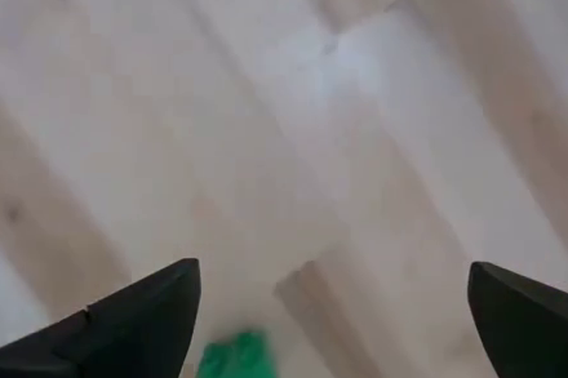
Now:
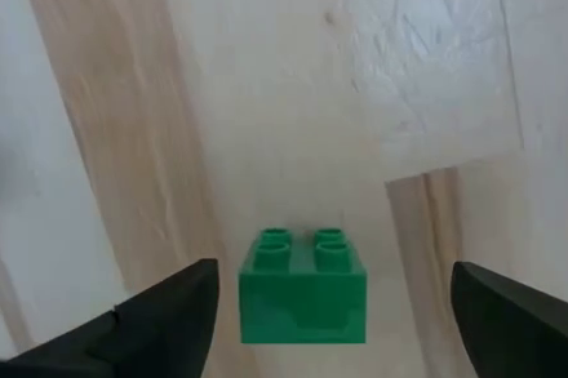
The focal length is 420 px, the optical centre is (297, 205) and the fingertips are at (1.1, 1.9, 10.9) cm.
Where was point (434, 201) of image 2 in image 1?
[309, 290]
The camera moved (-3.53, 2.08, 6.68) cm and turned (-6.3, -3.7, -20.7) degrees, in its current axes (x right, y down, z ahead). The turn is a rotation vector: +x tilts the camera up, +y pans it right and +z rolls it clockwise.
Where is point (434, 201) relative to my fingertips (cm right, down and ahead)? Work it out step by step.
Match in image 1: (309, 290)
Lens distortion: small
Corrected for the turn = (309, 290) rotated by (6.3, 3.7, 20.7) degrees = (313, 247)
Parallax in x = 313 - 434 = -121 px
Pixels from centre = 313 - 297 = 16 px
Depth = (focal length * move right - pixels from centre * move ahead) / parallax = (420 * (-3.53) - 16 * 6.68) / (-121) = (-1482.6 - 106.88) / (-121) = -1589.48 / (-121) = 13.1 cm
Right of the camera = (x - centre x) * depth / focal length = (434 - 297) * 13.1 / 420 = 4.3 cm
Down from the camera = (y - centre y) * depth / focal length = (201 - 205) * 13.1 / 420 = -0.1 cm
From the fingertips = (right, down, depth) - fingertips = (4.3, -0.1, 13.1) - (1.1, 1.9, 10.9) = (3.2, -2.0, 2.2) cm
Between the fingers? no
